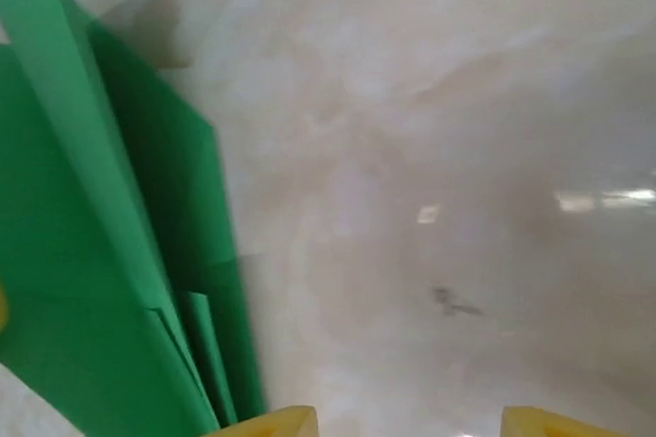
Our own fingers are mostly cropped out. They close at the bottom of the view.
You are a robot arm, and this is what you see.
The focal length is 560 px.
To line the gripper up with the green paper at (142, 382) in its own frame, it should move 7.5 cm to the left and 3.5 cm down.
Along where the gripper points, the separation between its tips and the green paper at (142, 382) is 5.1 cm.
